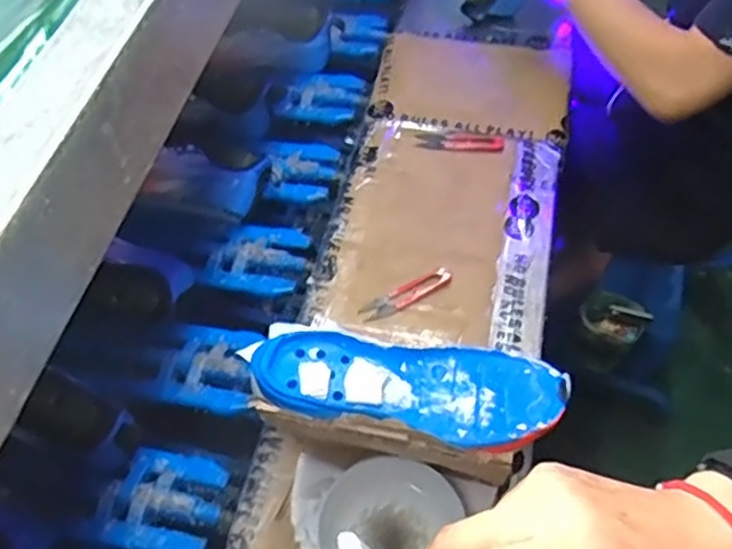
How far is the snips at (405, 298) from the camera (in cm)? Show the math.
Edge pixels: (361, 317), (450, 273)
Real span across the line of sight ~ 10.1 cm
Apparent span = sqrt((450 - 361)**2 + (317 - 273)**2) = 99 px
Focal length ~ 700 px
Depth = focal length * real span / apparent span = 700 * 10.1 / 99 = 71.4 cm
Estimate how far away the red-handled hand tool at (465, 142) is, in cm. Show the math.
Edge pixels: (418, 140), (504, 144)
Real span across the line of sight ~ 10.3 cm
Apparent span = sqrt((504 - 418)**2 + (144 - 140)**2) = 86 px
Depth = focal length * real span / apparent span = 700 * 10.3 / 86 = 83.8 cm
